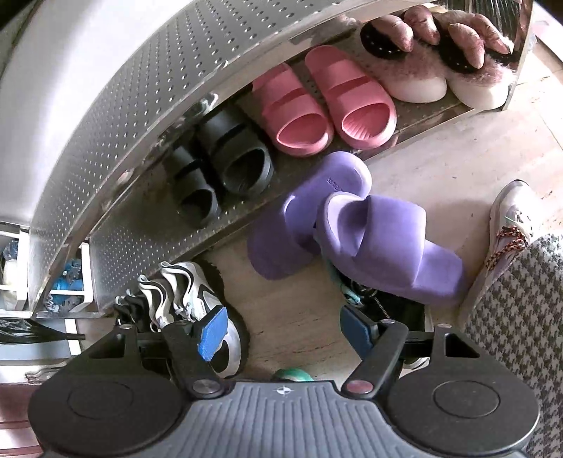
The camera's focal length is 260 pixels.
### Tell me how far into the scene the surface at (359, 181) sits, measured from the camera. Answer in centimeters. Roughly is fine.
About 35 centimeters from the camera.

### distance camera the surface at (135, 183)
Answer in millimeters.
Roughly 616 millimeters.

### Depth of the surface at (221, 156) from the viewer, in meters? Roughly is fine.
Maybe 0.42 meters.

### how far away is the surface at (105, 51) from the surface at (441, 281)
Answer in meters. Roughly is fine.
It's about 0.67 meters.

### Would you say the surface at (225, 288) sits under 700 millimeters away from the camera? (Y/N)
Y

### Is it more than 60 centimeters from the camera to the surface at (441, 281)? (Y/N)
N

